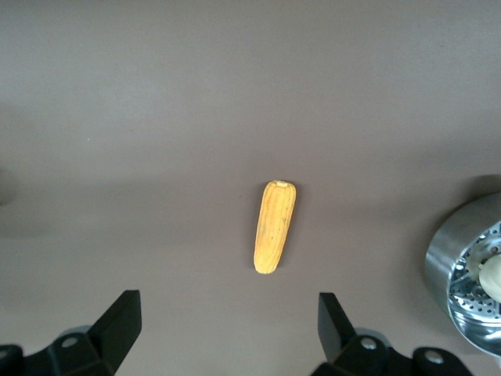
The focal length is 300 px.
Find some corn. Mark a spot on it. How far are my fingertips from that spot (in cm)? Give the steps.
Where the fingertips would meet: at (232, 299), depth ~ 16.4 cm
Corn: at (279, 195), depth ~ 45.2 cm
Ahead = object depth - fingertip depth = 45.2 - 16.4 = 28.8 cm
Right of the fingertips ~ 5.0 cm
Down from the fingertips ~ -5.0 cm
Distance = sqrt(ahead**2 + right**2 + down**2) = sqrt(28.8**2 + 5.0**2 + (-5.0)**2) = 29.7 cm
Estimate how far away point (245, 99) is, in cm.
46.5
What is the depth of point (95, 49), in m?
0.472
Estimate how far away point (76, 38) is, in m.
0.470
